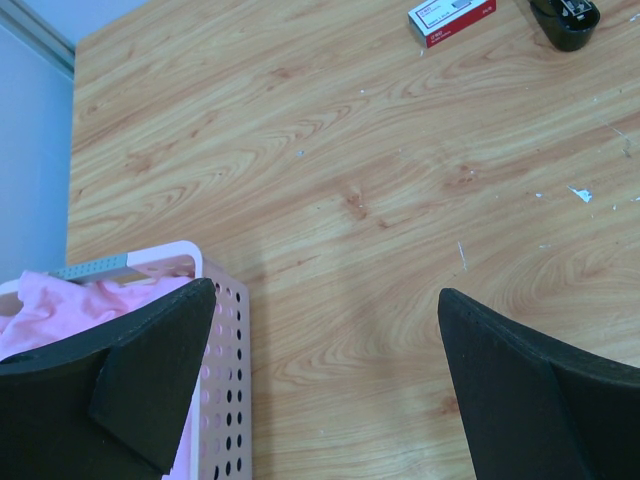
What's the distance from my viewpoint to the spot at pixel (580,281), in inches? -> 10.2 in
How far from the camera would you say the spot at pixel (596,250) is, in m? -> 0.262 m
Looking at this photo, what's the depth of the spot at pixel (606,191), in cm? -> 27.2 cm
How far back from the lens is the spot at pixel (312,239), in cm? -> 33.5 cm
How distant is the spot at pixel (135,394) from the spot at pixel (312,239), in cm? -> 24.9 cm
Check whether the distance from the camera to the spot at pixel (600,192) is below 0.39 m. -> yes
